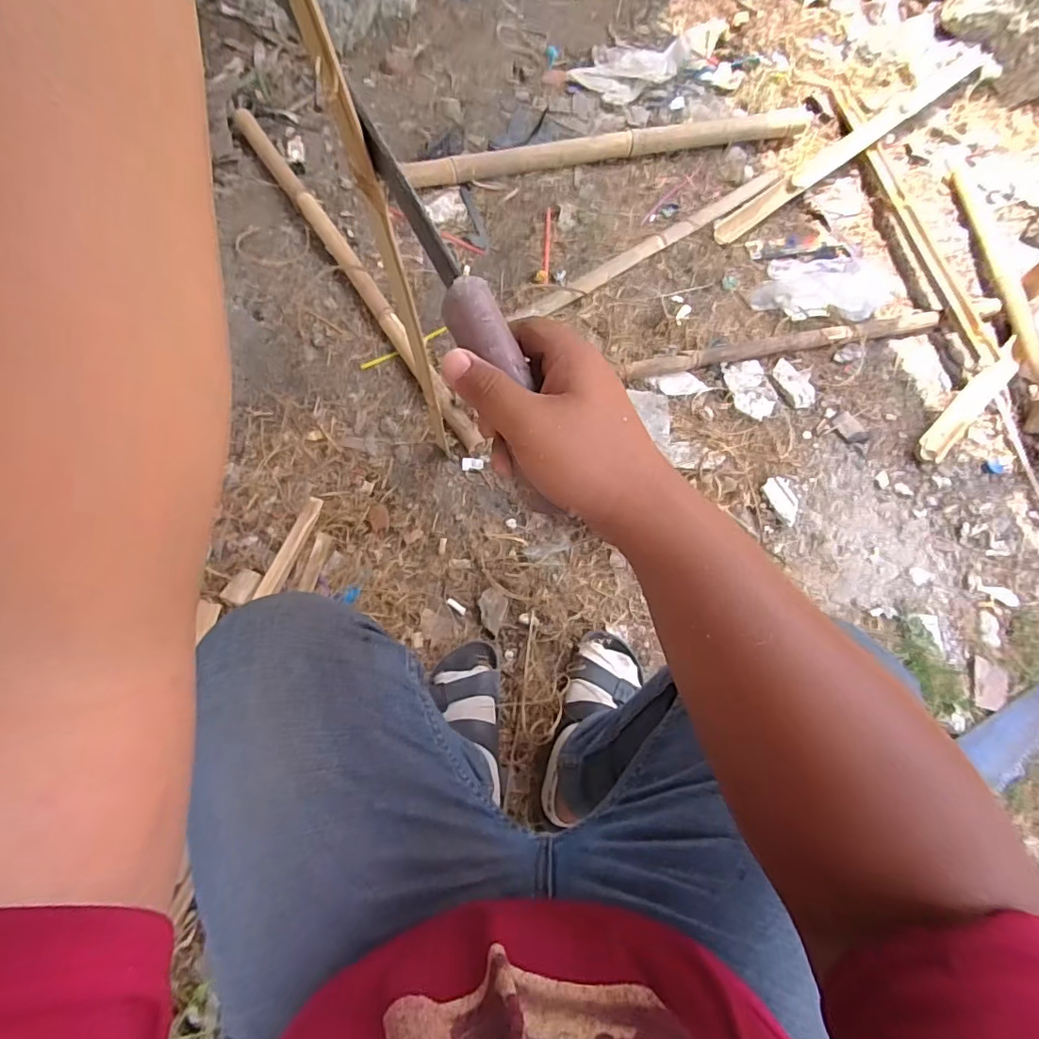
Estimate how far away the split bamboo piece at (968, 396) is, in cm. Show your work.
Opposite edges: (1015, 343), (916, 456)
True size ≈ 26.7 cm
Size in the image = √((1015 − 916)² + (456 − 343)²) = 150 px
Focal length ≈ 550 px
Depth = focal length × true size ÷ size in the image = 550 × 26.7 ÷ 150 = 97.9 cm
